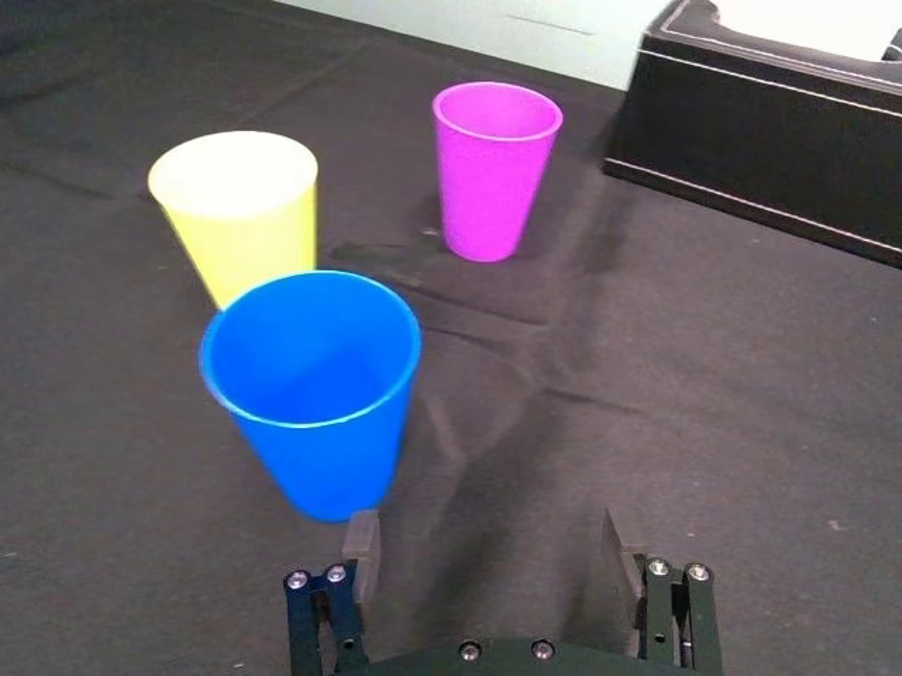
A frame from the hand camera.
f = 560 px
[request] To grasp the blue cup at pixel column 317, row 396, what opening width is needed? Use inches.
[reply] 2.4 inches
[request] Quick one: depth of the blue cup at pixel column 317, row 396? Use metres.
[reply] 0.224 metres
